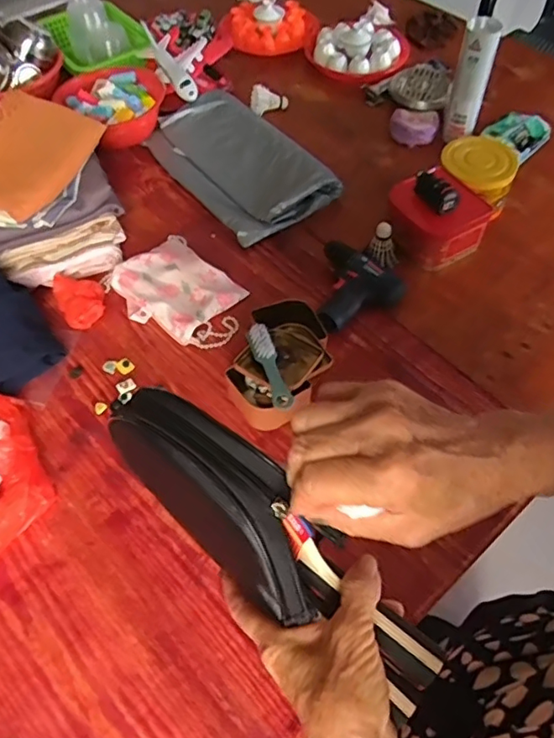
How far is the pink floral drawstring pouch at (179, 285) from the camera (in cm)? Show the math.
Edge pixels: (116, 265), (215, 347)
True size ≈ 22.3 cm
Size in pixels = sqrt((215 - 116)^2 + (347 - 265)^2) = 129 px
Focal length ≈ 560 px
Distance from the camera = focal length * true size / size in pixels = 560 * 22.3 / 129 = 96.8 cm
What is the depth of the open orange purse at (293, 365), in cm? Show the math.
Edge pixels: (310, 306), (243, 416)
True size ≈ 19.8 cm
Size in pixels = sqrt((310 - 243)^2 + (416 - 306)^2) = 129 px
Distance from the camera = focal length * true size / size in pixels = 560 * 19.8 / 129 = 86.0 cm
